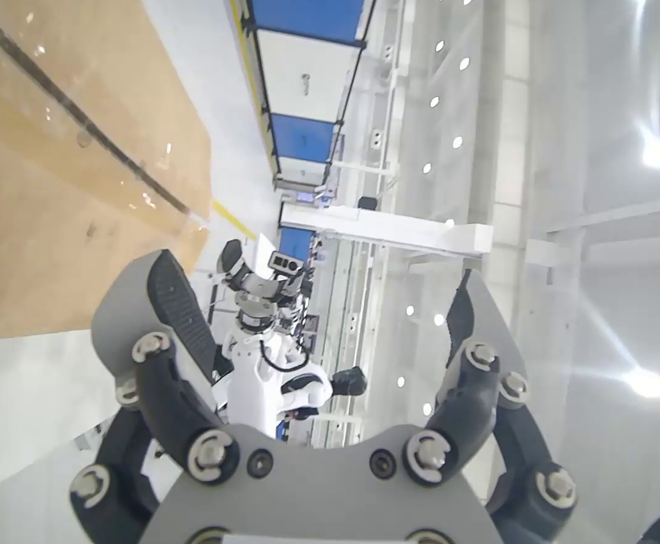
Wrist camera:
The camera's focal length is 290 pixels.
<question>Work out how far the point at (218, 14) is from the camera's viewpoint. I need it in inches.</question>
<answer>The depth is 78.9 inches.</answer>
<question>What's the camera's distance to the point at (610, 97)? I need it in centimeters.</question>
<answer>552.3 centimeters or so.</answer>
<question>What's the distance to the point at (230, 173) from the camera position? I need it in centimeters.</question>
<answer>Close to 314.1 centimeters.</answer>
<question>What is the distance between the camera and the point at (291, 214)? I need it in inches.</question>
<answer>Estimated at 295.4 inches.</answer>
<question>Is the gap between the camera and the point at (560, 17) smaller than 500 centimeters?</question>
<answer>No.</answer>
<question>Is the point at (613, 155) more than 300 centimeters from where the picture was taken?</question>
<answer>Yes.</answer>
